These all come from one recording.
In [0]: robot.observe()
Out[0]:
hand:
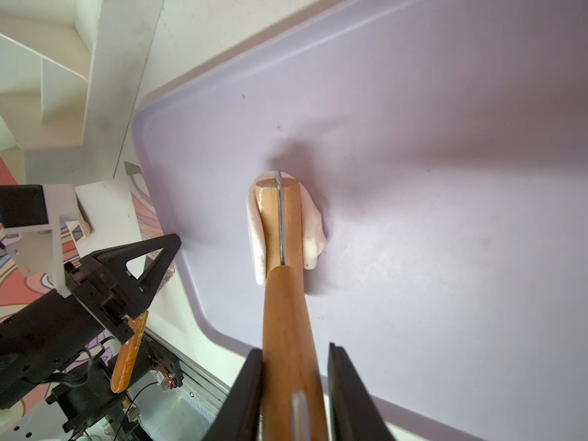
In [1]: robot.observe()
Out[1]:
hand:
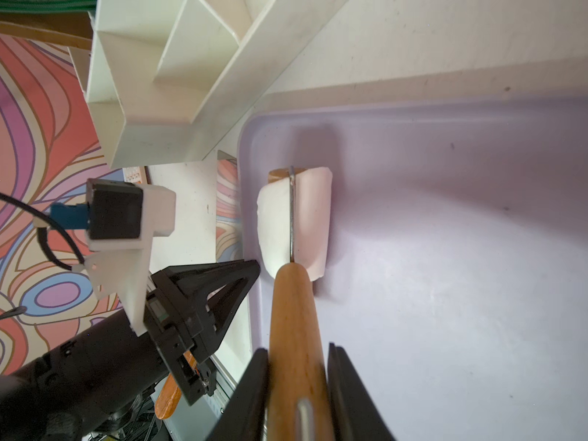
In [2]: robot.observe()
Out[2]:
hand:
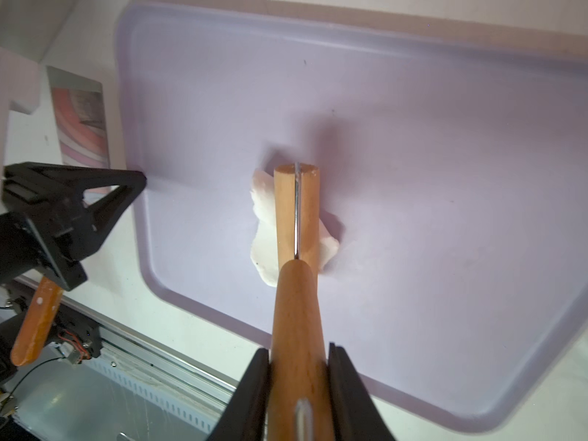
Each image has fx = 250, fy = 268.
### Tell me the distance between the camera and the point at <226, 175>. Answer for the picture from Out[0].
Approx. 212 millimeters

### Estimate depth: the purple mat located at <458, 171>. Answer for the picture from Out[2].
Approx. 160 millimeters

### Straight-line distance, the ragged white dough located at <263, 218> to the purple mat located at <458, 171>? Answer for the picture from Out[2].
Approx. 143 millimeters

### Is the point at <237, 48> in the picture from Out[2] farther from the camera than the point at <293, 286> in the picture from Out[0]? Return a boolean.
True

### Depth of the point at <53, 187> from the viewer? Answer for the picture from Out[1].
Approx. 498 millimeters

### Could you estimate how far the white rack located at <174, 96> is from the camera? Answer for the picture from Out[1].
Approx. 198 millimeters

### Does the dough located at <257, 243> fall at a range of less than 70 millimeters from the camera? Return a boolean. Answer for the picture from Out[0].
False

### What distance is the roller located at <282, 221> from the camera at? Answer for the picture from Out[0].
Approx. 155 millimeters

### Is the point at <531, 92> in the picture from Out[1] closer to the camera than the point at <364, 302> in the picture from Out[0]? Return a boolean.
True

